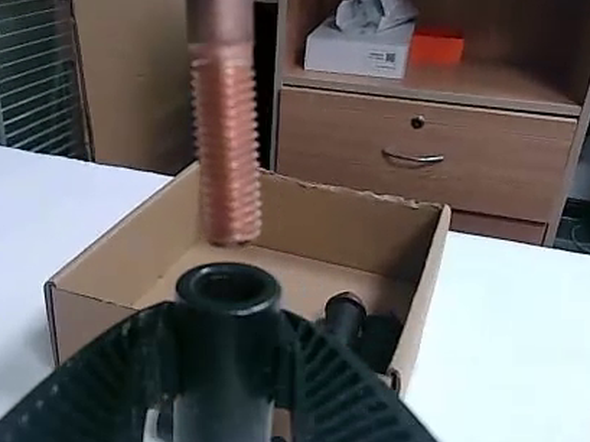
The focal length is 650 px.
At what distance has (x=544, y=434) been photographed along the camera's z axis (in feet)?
0.90

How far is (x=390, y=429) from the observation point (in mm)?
95

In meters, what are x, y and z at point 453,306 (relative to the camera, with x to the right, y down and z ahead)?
(0.083, 0.045, 0.350)

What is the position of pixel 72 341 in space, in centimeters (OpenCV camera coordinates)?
(-9.9, 5.4, 28.4)

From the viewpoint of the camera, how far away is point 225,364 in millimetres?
116

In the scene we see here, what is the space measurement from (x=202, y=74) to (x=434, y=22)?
1352mm

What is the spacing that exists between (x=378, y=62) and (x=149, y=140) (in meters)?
0.52

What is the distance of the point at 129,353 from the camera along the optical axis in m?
0.11

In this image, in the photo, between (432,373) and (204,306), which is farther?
(432,373)

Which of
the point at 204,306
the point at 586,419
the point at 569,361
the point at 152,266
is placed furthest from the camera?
the point at 152,266

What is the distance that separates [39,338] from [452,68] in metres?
1.12

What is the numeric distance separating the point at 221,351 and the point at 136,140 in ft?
4.24

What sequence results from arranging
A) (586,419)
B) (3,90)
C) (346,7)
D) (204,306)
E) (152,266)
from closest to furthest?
1. (204,306)
2. (586,419)
3. (152,266)
4. (3,90)
5. (346,7)

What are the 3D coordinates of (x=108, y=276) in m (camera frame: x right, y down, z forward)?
(-0.093, 0.028, 0.320)

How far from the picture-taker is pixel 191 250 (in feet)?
1.32

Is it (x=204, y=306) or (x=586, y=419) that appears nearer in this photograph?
(x=204, y=306)

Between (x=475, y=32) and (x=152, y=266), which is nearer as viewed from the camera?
(x=152, y=266)

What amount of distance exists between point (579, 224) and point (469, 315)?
70.27 inches

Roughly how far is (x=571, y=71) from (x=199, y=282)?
3.930ft

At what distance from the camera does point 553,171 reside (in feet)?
3.74

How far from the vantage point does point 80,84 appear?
45.38 inches

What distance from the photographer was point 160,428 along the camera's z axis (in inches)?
9.98

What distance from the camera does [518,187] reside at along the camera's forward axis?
117.4cm
